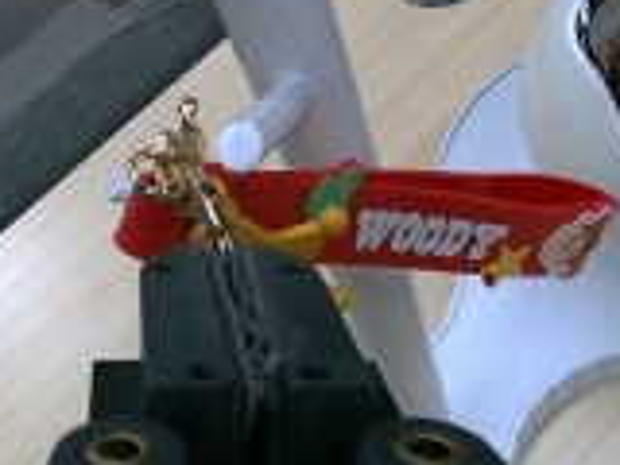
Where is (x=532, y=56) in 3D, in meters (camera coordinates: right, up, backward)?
(0.069, 0.056, -0.287)

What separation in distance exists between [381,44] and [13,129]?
54.16 inches

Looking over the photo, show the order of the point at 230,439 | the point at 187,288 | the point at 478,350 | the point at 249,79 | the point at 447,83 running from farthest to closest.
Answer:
the point at 447,83 > the point at 478,350 > the point at 249,79 > the point at 187,288 > the point at 230,439

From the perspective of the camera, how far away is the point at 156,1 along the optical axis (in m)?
1.827

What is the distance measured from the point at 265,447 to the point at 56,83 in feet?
5.808

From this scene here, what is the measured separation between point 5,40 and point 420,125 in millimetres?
1725

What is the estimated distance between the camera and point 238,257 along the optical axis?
11.5cm

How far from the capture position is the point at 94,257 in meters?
0.390

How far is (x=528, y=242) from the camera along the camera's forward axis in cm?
17.4

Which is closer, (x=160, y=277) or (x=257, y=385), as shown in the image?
(x=257, y=385)

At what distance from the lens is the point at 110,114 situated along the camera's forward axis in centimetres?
161.9

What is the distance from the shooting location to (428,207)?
0.161 m

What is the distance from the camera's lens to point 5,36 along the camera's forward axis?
1915 millimetres

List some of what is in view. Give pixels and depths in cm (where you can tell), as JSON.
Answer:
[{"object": "gold clasp", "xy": [176, 160]}, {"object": "red keychain strap", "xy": [416, 218], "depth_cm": 16.3}]

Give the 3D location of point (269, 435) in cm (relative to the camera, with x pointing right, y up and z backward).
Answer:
(-0.4, -2.0, -8.1)

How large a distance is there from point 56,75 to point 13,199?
0.355 m

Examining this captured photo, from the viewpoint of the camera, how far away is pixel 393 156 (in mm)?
406

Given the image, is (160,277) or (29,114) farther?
(29,114)
